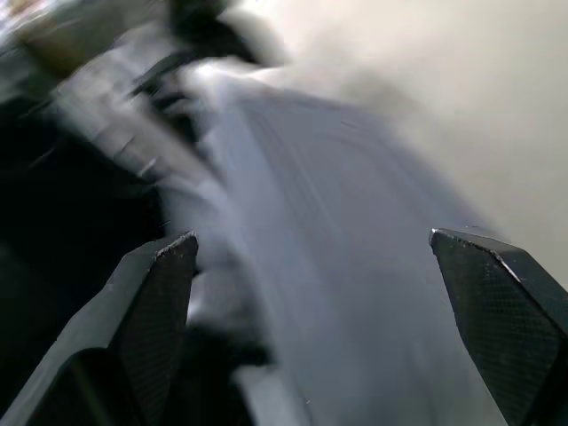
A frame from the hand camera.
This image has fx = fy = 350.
Say the depth of the spot at 173,254. -> Around 8.1 cm
Say the depth of the spot at 479,306. -> Around 7.7 cm
Say the depth of the spot at 167,248. -> Around 7.9 cm
Say the depth of the spot at 508,391. -> Around 6.7 cm
